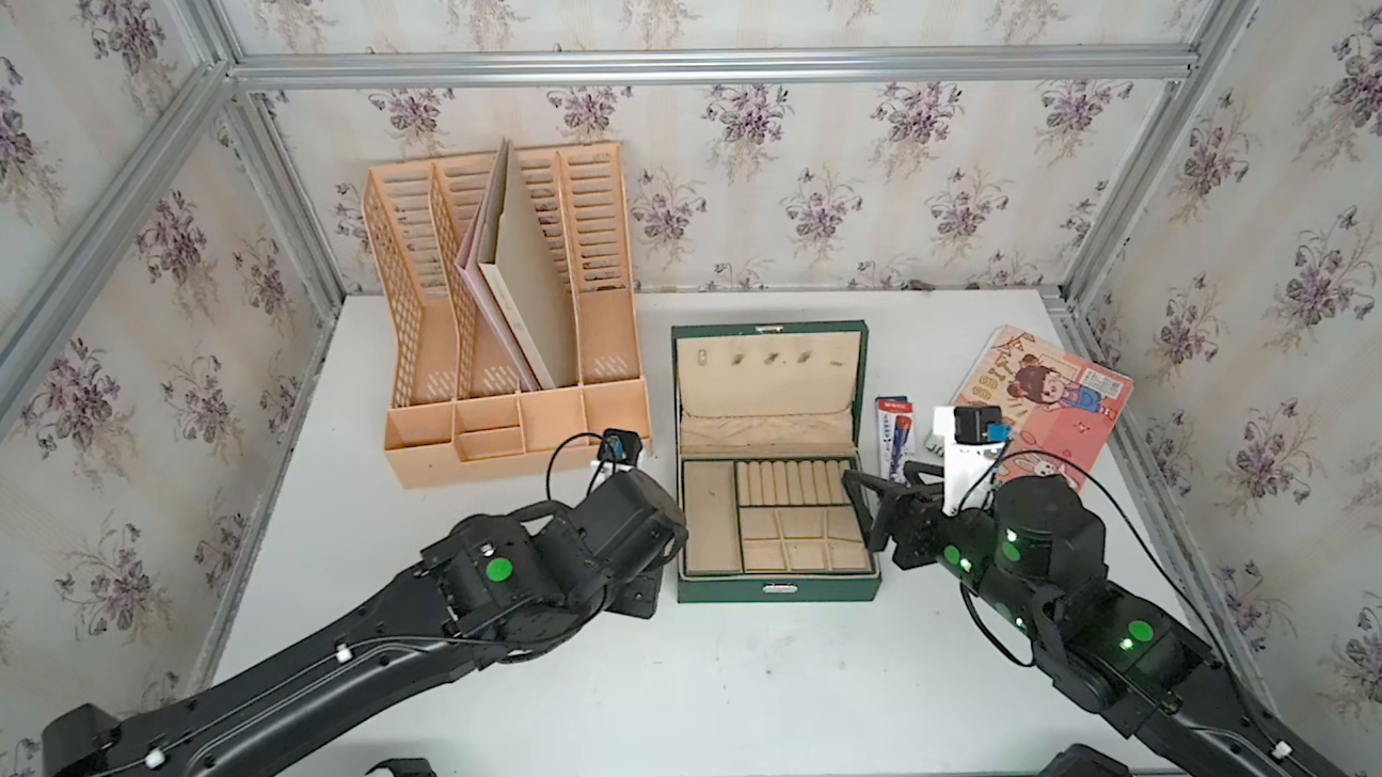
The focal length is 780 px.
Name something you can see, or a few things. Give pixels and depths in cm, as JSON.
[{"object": "beige folder in organizer", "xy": [518, 273], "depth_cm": 101.1}]
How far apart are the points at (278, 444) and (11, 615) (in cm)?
44.0
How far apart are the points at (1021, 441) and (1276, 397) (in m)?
0.28
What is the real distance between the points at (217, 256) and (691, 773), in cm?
82.6
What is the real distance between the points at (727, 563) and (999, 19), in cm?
73.8
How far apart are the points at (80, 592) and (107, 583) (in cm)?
3.4
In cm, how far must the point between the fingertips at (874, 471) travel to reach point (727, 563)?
23.7
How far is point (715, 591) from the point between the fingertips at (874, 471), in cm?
25.5
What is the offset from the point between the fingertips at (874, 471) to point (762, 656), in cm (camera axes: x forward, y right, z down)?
12.7, -9.4, 22.5
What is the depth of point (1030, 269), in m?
1.26
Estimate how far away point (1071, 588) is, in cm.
53.8
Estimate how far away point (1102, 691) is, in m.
0.52
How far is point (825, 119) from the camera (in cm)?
106.7
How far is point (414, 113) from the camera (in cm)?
104.7
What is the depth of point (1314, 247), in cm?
84.7
